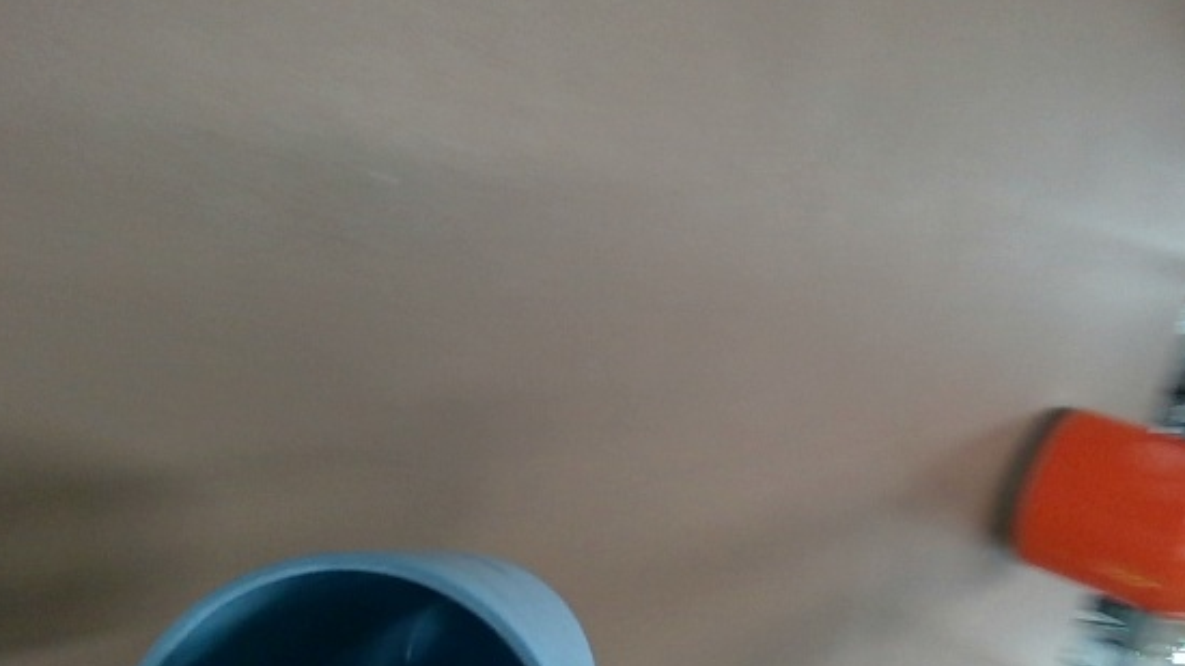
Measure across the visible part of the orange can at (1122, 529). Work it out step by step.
True span ~ 16.4 cm
Endpoints: (1098, 589), (1161, 433)
Span in the image = sqrt((1161 - 1098)**2 + (589 - 433)**2) = 168 px
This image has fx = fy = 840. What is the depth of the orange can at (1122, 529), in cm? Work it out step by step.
Depth = focal length * true span / span in the image = 840 * 16.4 / 168 = 82.0 cm
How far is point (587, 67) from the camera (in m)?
0.35
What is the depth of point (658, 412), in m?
0.45
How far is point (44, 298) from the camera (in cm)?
24.7
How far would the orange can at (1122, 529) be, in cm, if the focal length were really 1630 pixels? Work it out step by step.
Depth = focal length * true span / span in the image = 1630 * 16.4 / 168 = 159.1 cm
